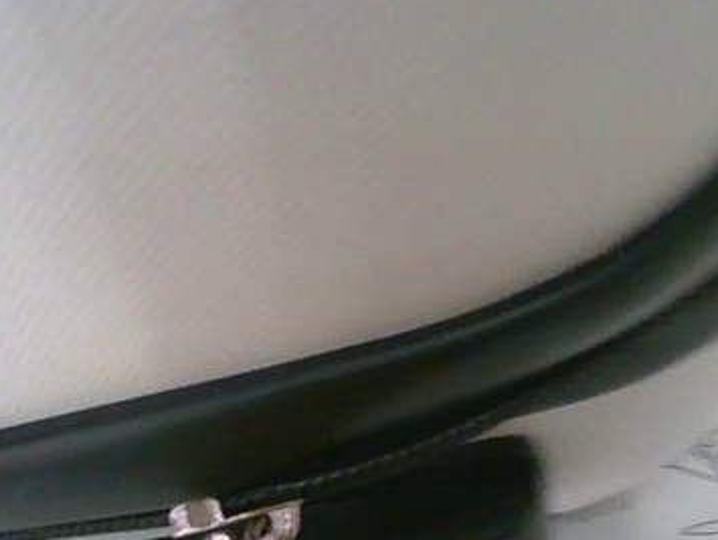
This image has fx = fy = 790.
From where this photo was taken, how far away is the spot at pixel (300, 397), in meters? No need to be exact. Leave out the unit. 0.07
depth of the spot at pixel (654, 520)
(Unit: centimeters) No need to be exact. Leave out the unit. 17
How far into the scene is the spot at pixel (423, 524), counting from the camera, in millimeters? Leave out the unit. 96
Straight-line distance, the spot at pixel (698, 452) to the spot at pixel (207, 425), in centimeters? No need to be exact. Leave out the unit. 13
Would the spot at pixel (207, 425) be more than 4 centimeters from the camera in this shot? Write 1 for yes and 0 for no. 1
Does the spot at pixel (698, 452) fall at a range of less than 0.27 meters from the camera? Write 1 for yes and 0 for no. 1
